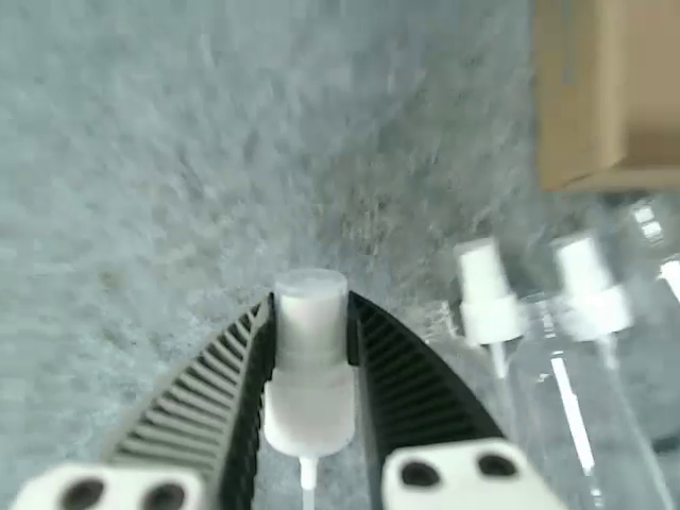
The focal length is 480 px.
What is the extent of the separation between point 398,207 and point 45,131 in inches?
6.71

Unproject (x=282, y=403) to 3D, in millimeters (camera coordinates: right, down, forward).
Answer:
(-15, 39, 131)

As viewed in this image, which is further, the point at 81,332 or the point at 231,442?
the point at 81,332

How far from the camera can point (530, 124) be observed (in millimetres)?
211

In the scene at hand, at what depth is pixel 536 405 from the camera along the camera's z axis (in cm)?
20.3

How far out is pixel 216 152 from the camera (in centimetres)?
21.5

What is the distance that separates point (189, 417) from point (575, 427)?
0.573 feet

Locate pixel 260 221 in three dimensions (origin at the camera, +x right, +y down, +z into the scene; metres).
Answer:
(-0.034, -0.016, 0.209)

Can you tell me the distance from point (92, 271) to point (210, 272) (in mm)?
55

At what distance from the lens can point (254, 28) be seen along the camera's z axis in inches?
8.64

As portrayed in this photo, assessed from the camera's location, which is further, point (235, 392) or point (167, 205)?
point (167, 205)

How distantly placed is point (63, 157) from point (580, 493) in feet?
0.90

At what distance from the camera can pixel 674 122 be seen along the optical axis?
0.747 feet

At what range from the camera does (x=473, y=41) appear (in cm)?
21.4

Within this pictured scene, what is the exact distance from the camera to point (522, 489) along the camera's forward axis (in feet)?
0.23

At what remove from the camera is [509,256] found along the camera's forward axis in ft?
0.69

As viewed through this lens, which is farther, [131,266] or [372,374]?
[131,266]

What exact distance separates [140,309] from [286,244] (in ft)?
0.23

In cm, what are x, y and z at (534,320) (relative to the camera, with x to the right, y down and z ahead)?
(8.4, 2.6, 20.6)

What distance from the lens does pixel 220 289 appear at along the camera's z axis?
20.8cm

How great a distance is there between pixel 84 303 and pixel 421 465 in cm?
18.6
